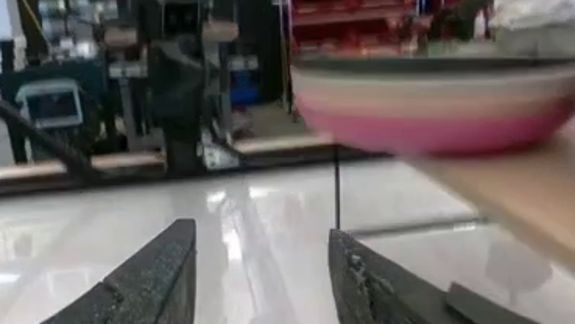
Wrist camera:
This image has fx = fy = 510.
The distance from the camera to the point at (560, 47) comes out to 59 inches.
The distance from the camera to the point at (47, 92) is 95 inches.
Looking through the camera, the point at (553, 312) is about 17 inches away.
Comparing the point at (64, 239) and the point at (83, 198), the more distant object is the point at (83, 198).
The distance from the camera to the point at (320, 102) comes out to 13 inches.
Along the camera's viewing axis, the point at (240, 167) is 30 inches out.
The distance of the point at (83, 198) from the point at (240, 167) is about 9 inches.
